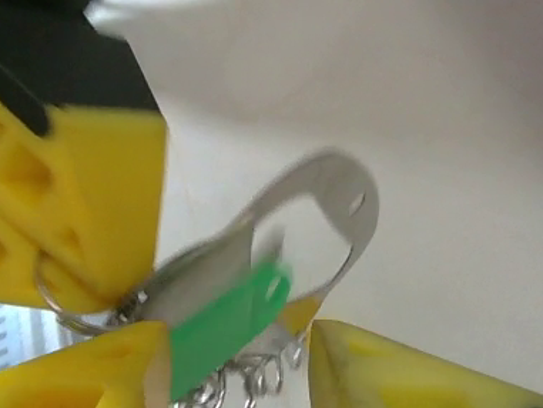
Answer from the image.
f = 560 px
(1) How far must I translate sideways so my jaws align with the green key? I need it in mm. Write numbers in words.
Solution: Six millimetres to the left.
